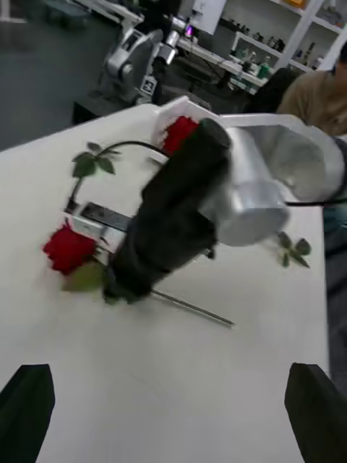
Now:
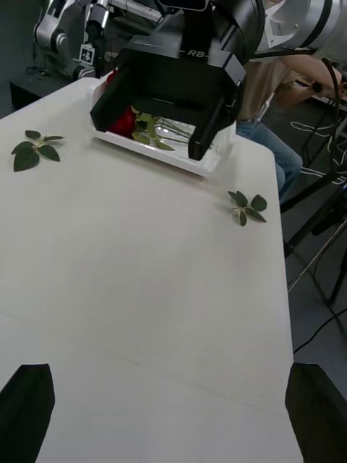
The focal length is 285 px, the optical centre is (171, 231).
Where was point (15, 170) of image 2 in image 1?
[73, 176]
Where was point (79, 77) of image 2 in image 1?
[138, 103]
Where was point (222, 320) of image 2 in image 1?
[256, 362]
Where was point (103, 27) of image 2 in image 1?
[168, 63]
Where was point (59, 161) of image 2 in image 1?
[115, 174]
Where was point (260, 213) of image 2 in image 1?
[304, 257]
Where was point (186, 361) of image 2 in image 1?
[214, 400]
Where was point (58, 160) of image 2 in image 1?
[114, 173]
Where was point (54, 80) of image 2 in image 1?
[113, 104]
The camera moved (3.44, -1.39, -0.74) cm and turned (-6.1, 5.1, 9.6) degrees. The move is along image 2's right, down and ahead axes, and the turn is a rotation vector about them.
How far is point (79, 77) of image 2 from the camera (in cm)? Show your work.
Match in image 1: (138, 103)
Lens distortion: small
With the camera's turn undone = (138, 103) rotated by (6.1, -5.1, -9.6) degrees = (84, 72)
Disparity in x = 84 − 79 = 5 px, too small to triangulate
Depth ≈ 207.8 cm
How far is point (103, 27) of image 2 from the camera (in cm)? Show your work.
Match in image 1: (168, 63)
Lens distortion: too large to triangulate
Depth ≈ 171.6 cm
